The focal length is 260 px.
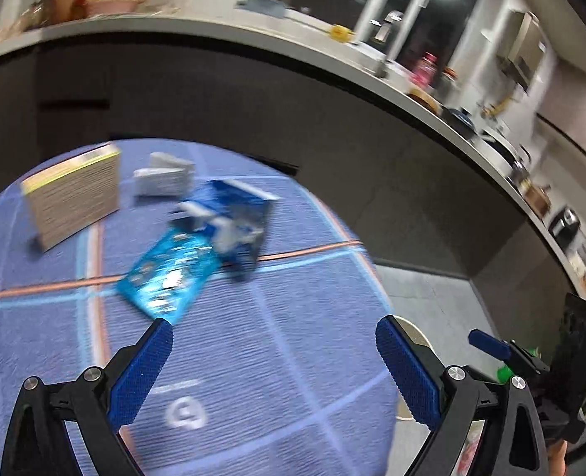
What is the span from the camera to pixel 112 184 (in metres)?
0.210

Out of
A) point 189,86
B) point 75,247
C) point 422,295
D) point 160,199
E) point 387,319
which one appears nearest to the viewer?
point 387,319

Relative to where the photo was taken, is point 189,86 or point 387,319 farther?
point 189,86

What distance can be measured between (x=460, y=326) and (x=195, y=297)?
5.274 ft

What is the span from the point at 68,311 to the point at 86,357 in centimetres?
4.5

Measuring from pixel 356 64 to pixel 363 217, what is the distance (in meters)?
0.822

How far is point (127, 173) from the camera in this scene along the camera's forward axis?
285mm

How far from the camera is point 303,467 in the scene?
130 mm

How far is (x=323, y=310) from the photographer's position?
25.0 cm

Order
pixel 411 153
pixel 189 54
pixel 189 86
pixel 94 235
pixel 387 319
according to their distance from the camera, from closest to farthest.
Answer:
pixel 387 319 < pixel 94 235 < pixel 189 54 < pixel 189 86 < pixel 411 153

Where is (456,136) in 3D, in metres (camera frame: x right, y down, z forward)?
(0.648, -0.408, 0.799)

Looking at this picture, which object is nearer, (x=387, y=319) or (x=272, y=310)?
(x=387, y=319)

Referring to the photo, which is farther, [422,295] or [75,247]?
[422,295]

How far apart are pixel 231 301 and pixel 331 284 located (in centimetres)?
11.7

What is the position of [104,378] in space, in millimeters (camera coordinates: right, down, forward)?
(-59, 44, 55)

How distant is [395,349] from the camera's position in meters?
0.088

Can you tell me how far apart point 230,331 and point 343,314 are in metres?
0.120

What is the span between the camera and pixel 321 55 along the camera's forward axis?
1.926 feet

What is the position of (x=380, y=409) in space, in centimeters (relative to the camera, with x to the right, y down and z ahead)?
(8.3, 15.5, 18.5)

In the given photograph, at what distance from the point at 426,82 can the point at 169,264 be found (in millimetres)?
1666

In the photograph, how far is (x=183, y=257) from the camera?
0.712ft

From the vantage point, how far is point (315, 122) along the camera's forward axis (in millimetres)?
745

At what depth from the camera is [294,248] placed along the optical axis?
30.2cm
